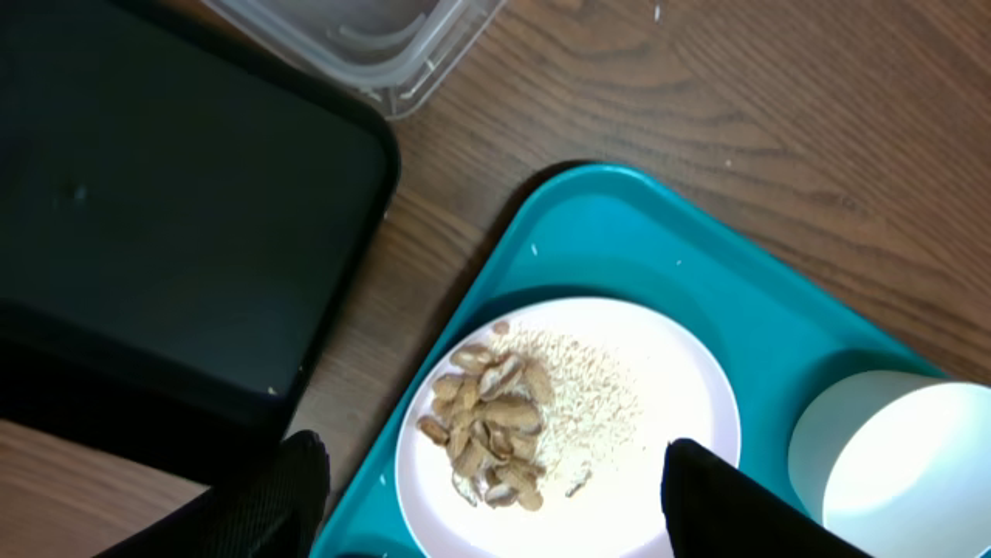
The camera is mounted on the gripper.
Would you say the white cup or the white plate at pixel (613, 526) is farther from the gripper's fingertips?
white cup
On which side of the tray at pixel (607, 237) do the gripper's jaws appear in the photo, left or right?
left
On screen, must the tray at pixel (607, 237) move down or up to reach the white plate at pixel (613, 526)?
down
